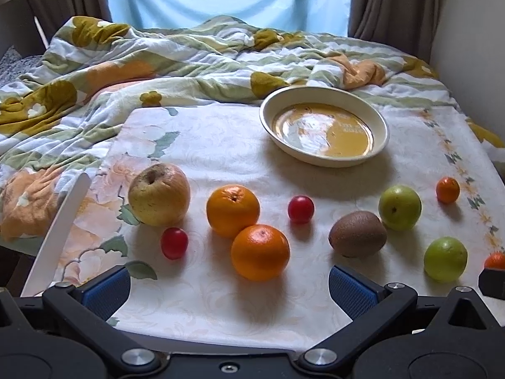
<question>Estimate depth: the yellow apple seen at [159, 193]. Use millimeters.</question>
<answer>315</answer>
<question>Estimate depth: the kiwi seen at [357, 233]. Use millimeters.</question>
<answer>296</answer>
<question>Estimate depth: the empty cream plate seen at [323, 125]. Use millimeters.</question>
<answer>469</answer>
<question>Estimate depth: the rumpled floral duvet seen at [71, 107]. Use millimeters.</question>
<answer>929</answer>
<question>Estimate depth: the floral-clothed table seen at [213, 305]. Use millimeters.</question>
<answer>289</answer>
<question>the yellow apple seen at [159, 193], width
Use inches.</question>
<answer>2.7</answer>
